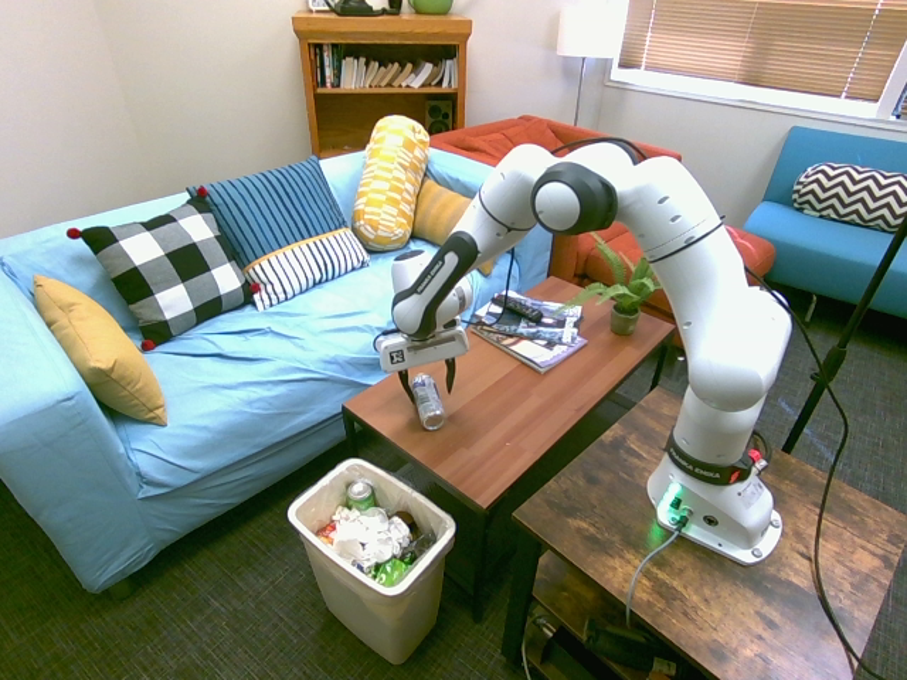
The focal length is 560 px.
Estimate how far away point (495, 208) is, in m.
0.905
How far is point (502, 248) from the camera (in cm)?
95.2
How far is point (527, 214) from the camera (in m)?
0.896
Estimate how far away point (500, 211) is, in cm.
90.1
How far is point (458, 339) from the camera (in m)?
1.242
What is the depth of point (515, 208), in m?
0.889
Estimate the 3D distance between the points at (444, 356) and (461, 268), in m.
0.340
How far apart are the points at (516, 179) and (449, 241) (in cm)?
15.5
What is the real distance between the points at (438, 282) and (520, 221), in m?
0.179
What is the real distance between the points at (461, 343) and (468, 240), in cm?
36.3
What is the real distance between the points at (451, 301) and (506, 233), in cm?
20.2
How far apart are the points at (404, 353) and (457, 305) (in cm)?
19.9
